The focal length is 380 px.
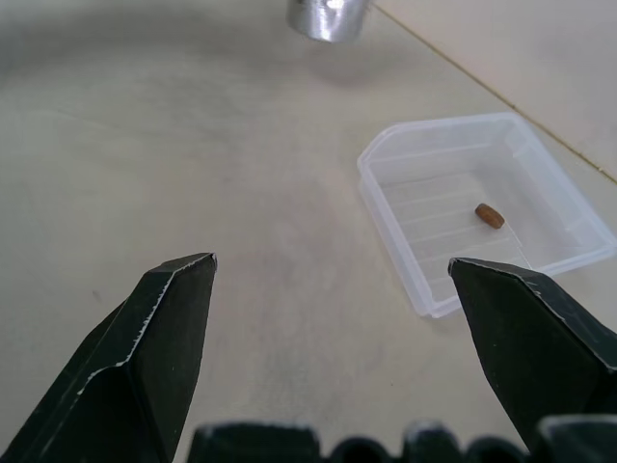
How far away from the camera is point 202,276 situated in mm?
94

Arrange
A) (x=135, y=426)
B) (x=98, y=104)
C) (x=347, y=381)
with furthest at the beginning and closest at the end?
1. (x=98, y=104)
2. (x=347, y=381)
3. (x=135, y=426)

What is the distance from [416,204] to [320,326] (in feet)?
0.34

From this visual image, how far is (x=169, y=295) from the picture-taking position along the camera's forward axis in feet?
0.23

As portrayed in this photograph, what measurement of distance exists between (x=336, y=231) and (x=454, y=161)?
9.6 cm

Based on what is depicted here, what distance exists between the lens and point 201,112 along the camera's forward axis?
245 millimetres

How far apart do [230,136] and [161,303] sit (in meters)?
0.19

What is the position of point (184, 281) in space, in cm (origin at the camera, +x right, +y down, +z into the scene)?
(-2.5, 1.0, 8.0)

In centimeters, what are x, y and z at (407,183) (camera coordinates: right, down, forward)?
(6.7, -3.1, 24.6)

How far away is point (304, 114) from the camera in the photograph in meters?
0.26

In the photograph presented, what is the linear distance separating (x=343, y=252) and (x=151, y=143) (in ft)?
0.42

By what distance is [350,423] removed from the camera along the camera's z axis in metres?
0.17

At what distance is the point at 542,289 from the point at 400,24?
1.144 ft

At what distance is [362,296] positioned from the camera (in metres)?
0.20

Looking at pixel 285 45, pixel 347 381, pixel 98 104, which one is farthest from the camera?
pixel 285 45

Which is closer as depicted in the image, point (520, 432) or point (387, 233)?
point (520, 432)

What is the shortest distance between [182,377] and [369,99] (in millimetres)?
254

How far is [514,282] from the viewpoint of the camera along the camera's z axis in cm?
7.5

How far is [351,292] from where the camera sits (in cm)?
19.9

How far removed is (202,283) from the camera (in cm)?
9.4

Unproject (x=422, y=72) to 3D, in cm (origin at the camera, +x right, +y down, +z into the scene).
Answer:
(9.9, -13.2, 31.5)

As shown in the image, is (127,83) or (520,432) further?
(127,83)

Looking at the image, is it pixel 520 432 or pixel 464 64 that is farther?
pixel 464 64
